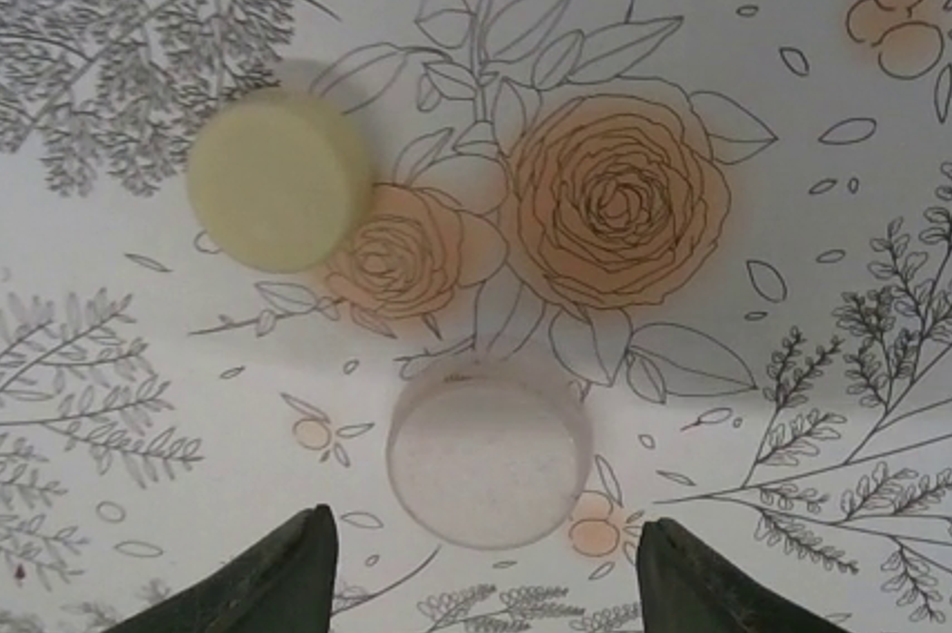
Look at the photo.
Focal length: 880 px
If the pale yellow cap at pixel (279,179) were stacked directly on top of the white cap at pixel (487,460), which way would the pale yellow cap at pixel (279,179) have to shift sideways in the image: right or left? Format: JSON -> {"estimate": "right"}
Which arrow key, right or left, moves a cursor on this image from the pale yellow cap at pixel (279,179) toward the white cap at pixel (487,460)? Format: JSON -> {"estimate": "right"}
